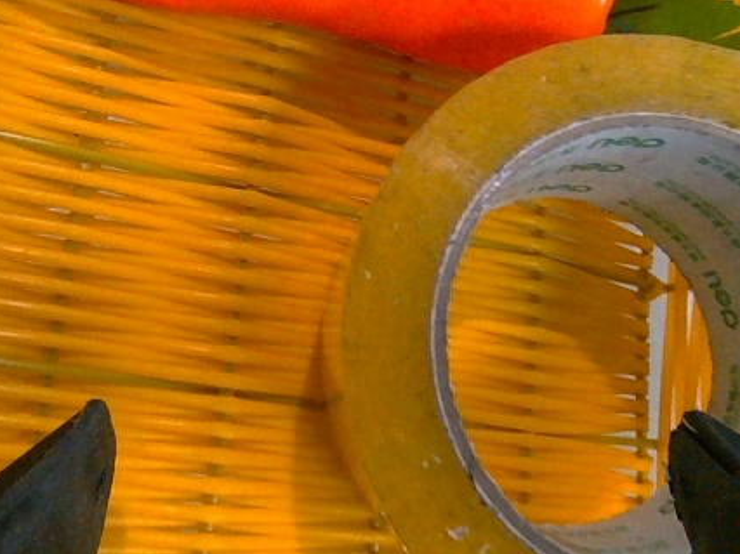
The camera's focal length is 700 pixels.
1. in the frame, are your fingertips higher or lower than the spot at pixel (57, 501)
Higher.
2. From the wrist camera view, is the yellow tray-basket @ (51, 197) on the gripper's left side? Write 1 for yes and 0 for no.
1
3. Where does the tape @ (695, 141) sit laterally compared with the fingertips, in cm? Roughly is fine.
Right: 6 cm.
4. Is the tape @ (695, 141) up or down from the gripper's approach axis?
Up.
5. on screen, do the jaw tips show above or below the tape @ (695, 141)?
Below.
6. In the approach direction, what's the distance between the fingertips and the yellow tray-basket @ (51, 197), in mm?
53 mm.
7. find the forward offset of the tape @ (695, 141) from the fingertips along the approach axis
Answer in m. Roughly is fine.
0.04 m.
